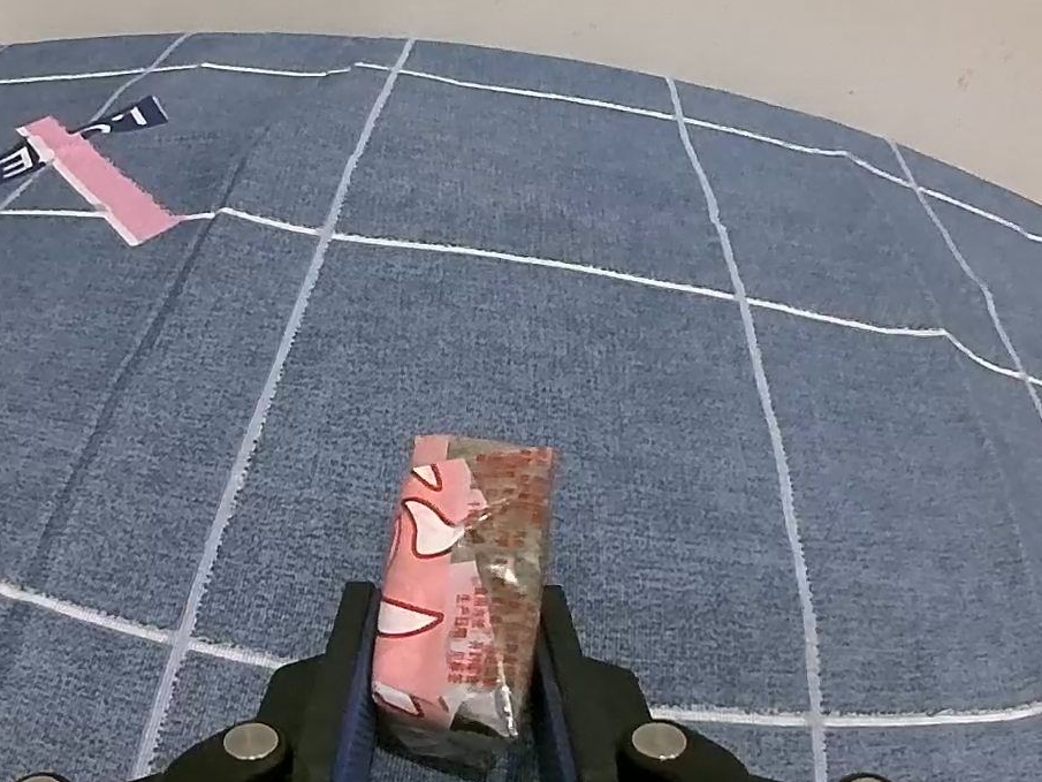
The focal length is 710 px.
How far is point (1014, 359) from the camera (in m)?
0.203
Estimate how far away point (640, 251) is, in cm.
21.3
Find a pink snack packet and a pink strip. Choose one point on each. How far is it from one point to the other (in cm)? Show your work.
Pink snack packet: at (468, 566), depth ≈ 10.4 cm
Pink strip: at (106, 183), depth ≈ 22.0 cm
Offset across the image ≈ 16.4 cm
Depth offset = 22.0 - 10.4 = 11.6 cm
Total distance = √(offset across the image² + depth offset²) = √(16.4² + 11.6²) = 20.1 cm
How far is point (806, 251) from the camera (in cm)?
22.5
